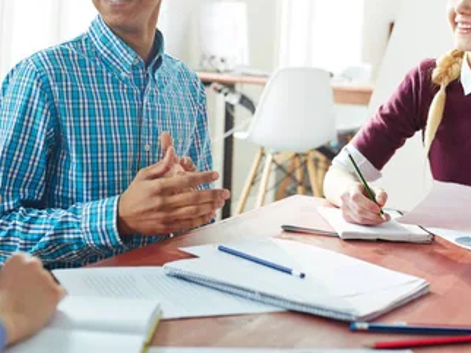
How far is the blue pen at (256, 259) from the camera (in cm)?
103.6
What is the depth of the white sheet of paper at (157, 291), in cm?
91.5
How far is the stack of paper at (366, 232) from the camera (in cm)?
127.5
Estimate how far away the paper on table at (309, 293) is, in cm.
96.1
